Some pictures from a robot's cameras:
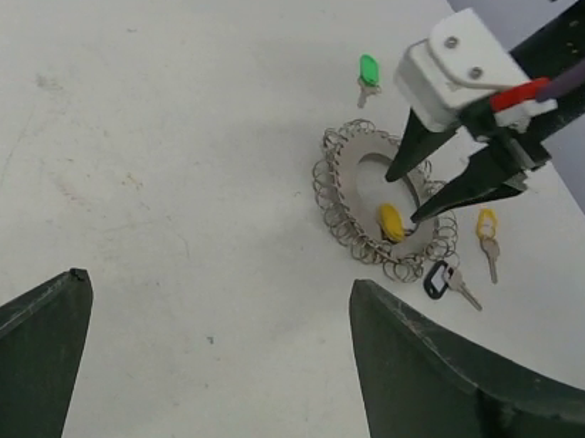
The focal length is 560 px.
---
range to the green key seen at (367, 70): 627 millimeters
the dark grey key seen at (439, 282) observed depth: 528 millimeters
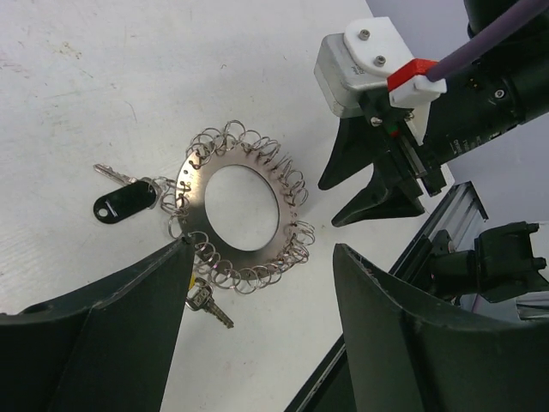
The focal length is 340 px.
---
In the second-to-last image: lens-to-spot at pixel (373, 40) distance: 673 millimeters
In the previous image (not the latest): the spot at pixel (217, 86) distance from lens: 495 millimeters
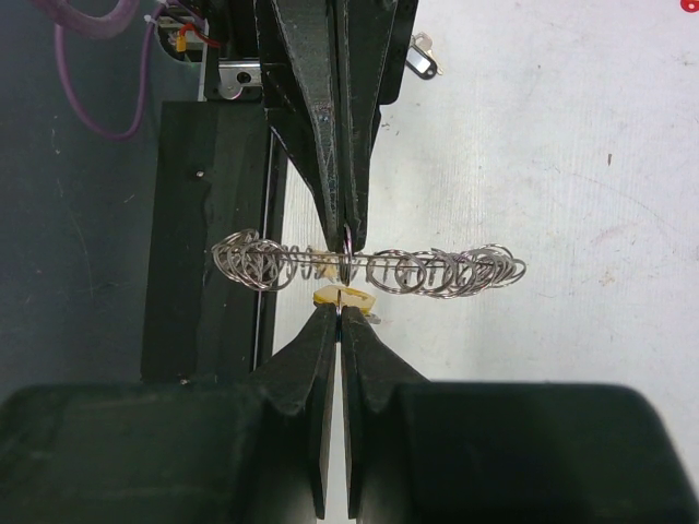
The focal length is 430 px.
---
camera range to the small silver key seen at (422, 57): 472 millimeters
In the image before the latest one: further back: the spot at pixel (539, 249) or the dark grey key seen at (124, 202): the spot at pixel (539, 249)
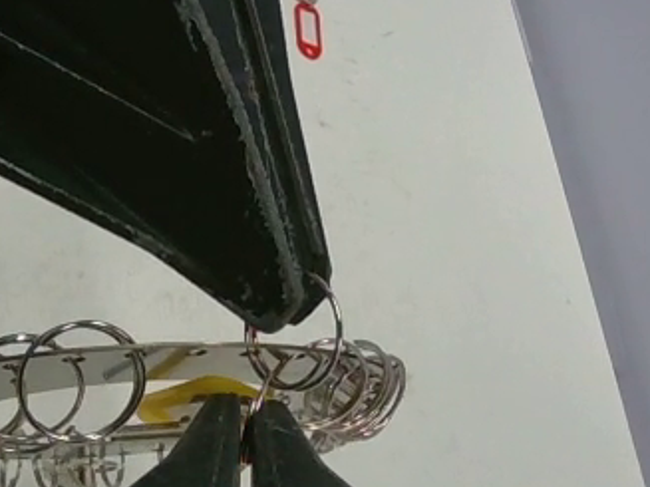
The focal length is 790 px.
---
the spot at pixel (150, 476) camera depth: 98 millimeters
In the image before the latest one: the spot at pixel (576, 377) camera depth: 442 millimeters
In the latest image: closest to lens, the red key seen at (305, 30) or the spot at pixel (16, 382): the spot at pixel (16, 382)
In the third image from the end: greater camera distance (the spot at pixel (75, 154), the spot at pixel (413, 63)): the spot at pixel (75, 154)
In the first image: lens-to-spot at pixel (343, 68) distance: 612 millimeters
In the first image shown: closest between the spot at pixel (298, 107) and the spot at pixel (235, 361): the spot at pixel (235, 361)
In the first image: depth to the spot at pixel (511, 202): 666 millimeters
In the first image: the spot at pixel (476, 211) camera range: 620 millimeters
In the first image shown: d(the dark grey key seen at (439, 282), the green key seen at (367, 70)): 248 millimeters
